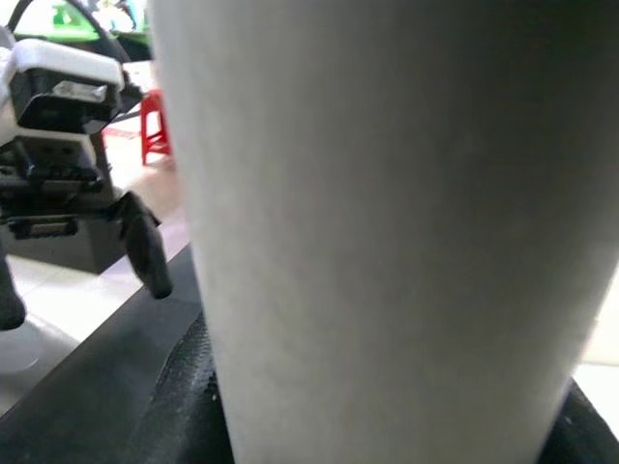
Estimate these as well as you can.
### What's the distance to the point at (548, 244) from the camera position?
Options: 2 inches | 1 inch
2 inches

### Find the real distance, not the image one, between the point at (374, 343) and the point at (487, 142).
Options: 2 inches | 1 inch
1 inch

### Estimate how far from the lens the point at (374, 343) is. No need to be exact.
2 inches

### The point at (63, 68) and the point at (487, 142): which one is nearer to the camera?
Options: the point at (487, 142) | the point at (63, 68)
the point at (487, 142)

